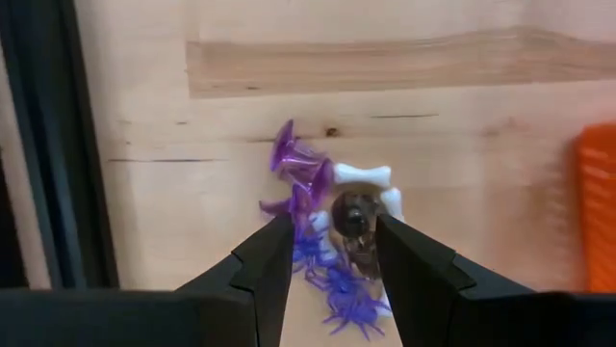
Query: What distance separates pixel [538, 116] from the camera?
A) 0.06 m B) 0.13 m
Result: B
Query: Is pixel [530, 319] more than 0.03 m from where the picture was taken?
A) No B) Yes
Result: B
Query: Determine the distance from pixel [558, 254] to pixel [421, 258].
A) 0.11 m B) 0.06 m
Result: A
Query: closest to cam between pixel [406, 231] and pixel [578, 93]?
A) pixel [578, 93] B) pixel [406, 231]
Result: B
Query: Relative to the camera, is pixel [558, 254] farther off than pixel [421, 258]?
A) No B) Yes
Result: B
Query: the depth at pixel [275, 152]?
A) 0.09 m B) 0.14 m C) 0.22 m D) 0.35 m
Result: B
